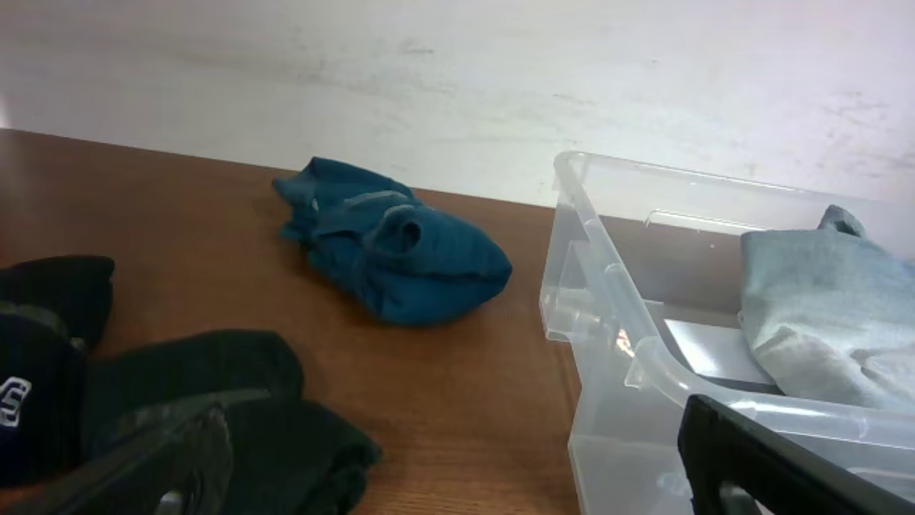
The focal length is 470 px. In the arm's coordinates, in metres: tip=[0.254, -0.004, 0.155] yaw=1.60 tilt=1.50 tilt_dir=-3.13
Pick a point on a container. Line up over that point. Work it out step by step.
Container: pixel (649, 223)
Spot straight below the gripper: below the image
Offset right in the image ≈ 0.187 m
Offset up in the image ≈ 0.312 m
Image right, in the arm's axes = (cos(yaw), sin(yaw)) = (cos(1.60), sin(1.60)) = (-0.029, 1.000)
Image up, in the arm's axes = (-sin(yaw), cos(yaw)) = (-1.000, -0.029)
Move = offset right × image right + offset up × image up = 0.187 × (-0.029, 1.000) + 0.312 × (-1.000, -0.029) = (-0.317, 0.178) m
New position = tip + move = (0.254, -0.004) + (-0.317, 0.178) = (-0.063, 0.174) m
Distance to move = √((-0.317)² + 0.178²) = 0.364 m
Lined up already (within 0.02 m)? 0.364 ≥ 0.02, so no
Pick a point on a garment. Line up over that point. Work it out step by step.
Garment: pixel (421, 265)
Spot straight below the gripper: below the image
Offset right in the image ≈ -0.012 m
Offset up in the image ≈ 0.243 m
Image right, in the arm's axes = (cos(yaw), sin(yaw)) = (cos(1.60), sin(1.60)) = (-0.029, 1.000)
Image up, in the arm's axes = (-sin(yaw), cos(yaw)) = (-1.000, -0.029)
Move = offset right × image right + offset up × image up = -0.012 × (-0.029, 1.000) + 0.243 × (-1.000, -0.029) = (-0.243, -0.019) m
New position = tip + move = (0.254, -0.004) + (-0.243, -0.019) = (0.011, -0.023) m
Distance to move = √((-0.243)² + (-0.019)²) = 0.244 m
Lined up already (within 0.02 m)? 0.244 ≥ 0.02, so no
